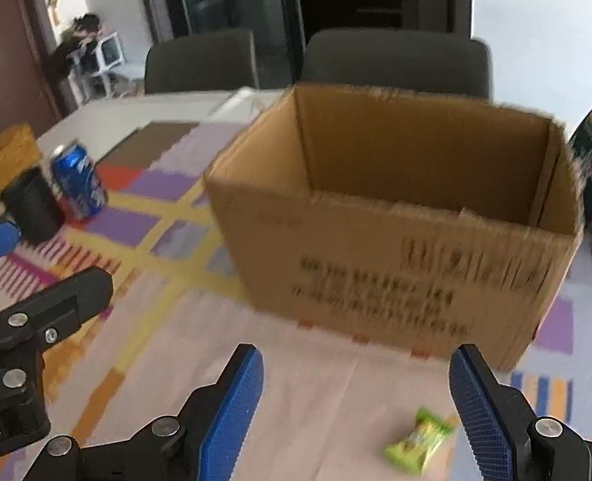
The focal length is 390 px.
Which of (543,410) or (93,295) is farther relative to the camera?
(543,410)

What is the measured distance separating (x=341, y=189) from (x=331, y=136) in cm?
6.3

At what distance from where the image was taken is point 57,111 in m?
2.04

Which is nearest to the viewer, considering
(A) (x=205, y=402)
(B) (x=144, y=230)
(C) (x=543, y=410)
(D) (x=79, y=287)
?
(A) (x=205, y=402)

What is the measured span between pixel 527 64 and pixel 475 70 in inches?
29.72

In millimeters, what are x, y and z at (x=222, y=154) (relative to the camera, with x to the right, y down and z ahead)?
(-53, -60, 267)

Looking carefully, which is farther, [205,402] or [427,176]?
[427,176]

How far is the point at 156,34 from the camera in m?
1.74

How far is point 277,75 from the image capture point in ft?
5.84

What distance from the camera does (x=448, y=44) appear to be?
596 mm

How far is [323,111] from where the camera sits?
338 mm

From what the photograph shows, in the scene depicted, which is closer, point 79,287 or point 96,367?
point 79,287

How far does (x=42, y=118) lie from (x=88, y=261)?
2181 mm

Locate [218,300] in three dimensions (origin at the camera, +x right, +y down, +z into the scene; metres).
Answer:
(-0.076, 0.058, 0.370)

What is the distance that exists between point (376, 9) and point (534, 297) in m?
3.45

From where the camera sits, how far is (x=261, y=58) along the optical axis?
1.75 meters

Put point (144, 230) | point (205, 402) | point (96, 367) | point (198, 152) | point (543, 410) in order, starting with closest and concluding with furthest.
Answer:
1. point (205, 402)
2. point (543, 410)
3. point (96, 367)
4. point (144, 230)
5. point (198, 152)

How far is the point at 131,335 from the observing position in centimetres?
35.7

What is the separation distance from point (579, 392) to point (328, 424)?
0.20 meters

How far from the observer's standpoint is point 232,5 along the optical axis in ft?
5.20

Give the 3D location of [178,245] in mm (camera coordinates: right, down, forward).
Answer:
(-139, 6, 443)

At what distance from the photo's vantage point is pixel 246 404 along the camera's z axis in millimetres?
101

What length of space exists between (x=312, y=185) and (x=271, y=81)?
1603 mm
